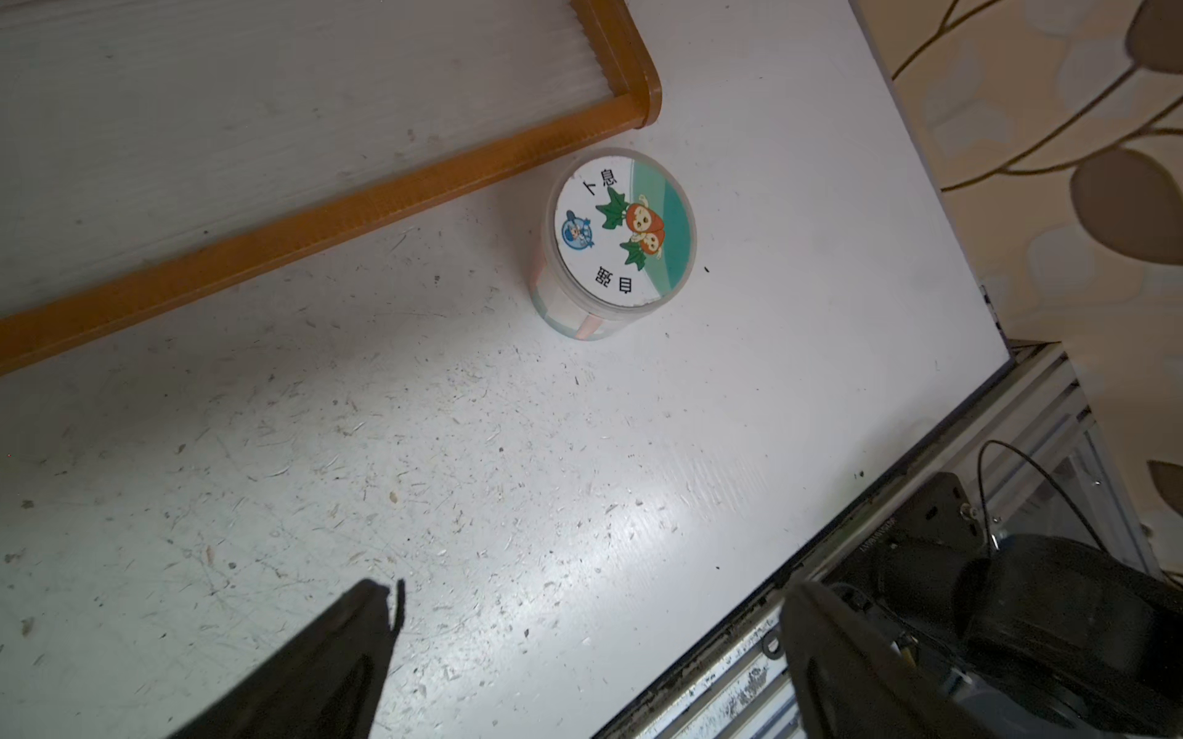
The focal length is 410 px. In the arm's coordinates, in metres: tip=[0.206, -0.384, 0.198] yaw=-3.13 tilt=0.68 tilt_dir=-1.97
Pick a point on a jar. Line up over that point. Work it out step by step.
Jar: at (620, 238)
Going straight down, the gripper lands at: (505, 493)
Offset right in the image ≈ 0.045 m
Offset up in the image ≈ 0.127 m
Image right, in the arm's axes = (cos(yaw), sin(yaw)) = (cos(-3.13), sin(-3.13)) = (-1.000, -0.012)
Image up, in the arm's axes = (-sin(yaw), cos(yaw)) = (0.012, -1.000)
Move = offset right * image right + offset up * image up = 0.045 * (-1.000, -0.012) + 0.127 * (0.012, -1.000) = (-0.043, -0.128) m
New position = tip + move = (0.206, -0.384) + (-0.043, -0.128) = (0.163, -0.512) m
Length of the move = sqrt((-0.043)^2 + (-0.128)^2) = 0.135 m
Lined up to begin with (within 0.02 m)? 0.135 >= 0.02, so no
